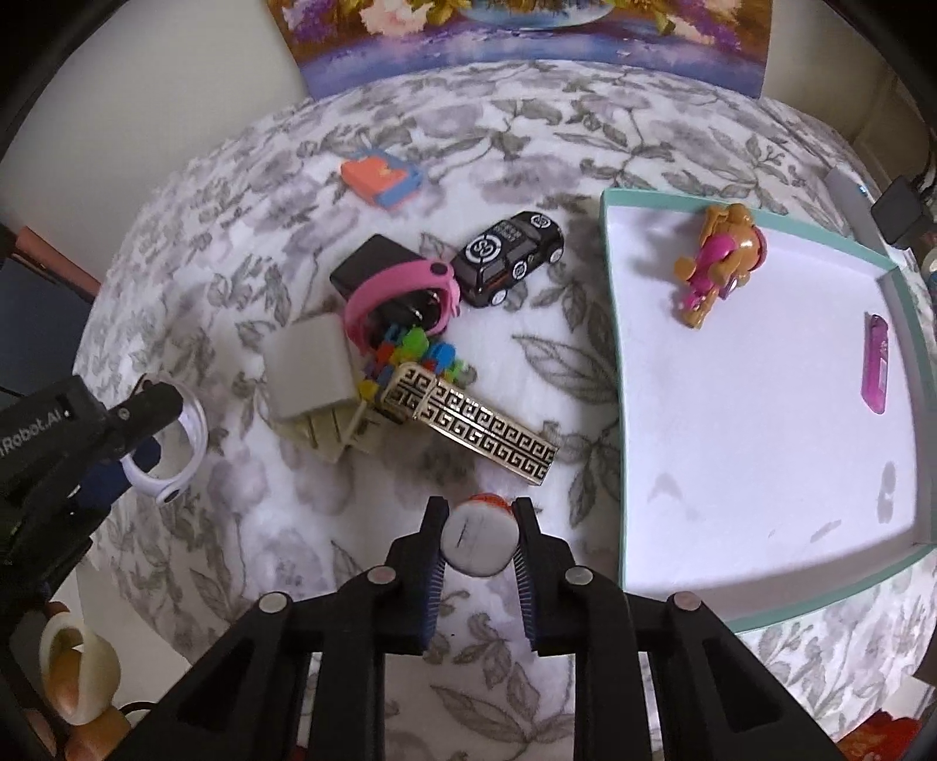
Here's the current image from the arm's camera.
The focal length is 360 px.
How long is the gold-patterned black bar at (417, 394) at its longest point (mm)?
Roughly 79 millimetres
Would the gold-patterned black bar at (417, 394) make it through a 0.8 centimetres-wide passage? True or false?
False
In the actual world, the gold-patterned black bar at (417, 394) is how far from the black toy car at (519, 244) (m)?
Roughly 0.098 metres
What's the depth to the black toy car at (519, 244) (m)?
Roughly 0.174 metres
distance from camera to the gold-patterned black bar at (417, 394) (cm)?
Roughly 14.3 centimetres
